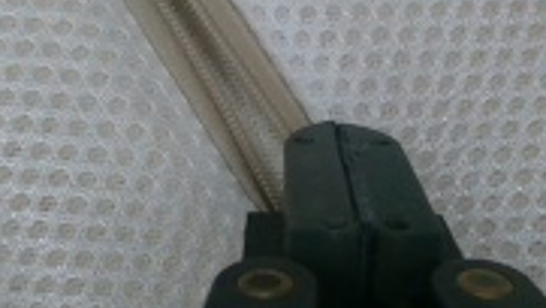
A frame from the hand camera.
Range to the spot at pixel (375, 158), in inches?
3.5 inches or so.
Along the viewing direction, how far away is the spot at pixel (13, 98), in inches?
Around 3.9 inches.
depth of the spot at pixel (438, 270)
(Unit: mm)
Its depth is about 71 millimetres.
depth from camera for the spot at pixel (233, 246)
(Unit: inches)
Its depth is about 3.8 inches.
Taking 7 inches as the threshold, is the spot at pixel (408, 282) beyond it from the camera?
no
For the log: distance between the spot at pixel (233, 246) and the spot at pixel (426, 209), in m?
Roughly 0.031 metres in a straight line.
